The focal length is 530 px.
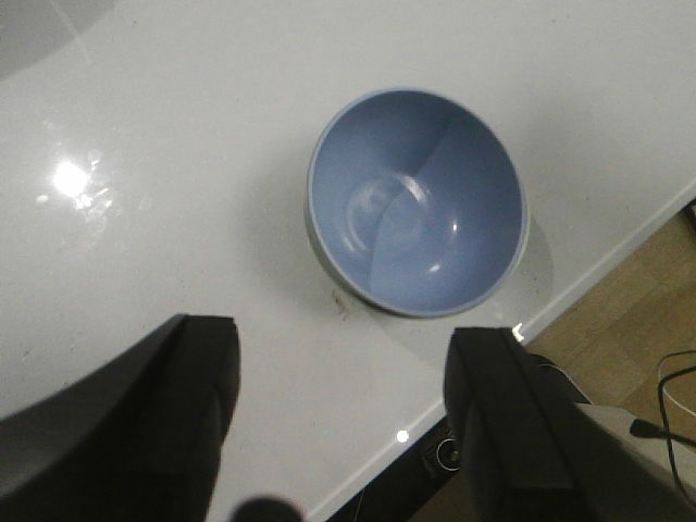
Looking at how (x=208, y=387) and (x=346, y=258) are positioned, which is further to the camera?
(x=346, y=258)

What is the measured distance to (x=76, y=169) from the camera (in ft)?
1.21

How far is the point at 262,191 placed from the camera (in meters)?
0.37

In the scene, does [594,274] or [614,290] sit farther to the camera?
[614,290]

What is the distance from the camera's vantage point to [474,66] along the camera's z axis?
16.04 inches

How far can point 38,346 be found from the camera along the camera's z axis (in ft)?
1.11

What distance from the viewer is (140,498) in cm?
7.5

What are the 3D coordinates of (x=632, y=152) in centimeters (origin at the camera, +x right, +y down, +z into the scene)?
(21.0, -6.2, 39.8)

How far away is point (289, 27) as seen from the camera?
0.41m

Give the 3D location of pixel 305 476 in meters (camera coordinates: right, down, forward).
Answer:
(-0.027, 0.148, 0.331)

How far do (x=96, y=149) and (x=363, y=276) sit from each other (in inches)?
8.18

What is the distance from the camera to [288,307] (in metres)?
0.35

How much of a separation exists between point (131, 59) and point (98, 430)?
0.38m

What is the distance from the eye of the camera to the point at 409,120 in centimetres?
33.4

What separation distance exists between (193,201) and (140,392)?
29.8 centimetres

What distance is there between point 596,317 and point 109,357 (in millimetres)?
1097

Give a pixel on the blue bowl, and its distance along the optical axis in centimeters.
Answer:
(419,200), 36.8 centimeters

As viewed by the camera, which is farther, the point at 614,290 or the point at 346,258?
the point at 614,290
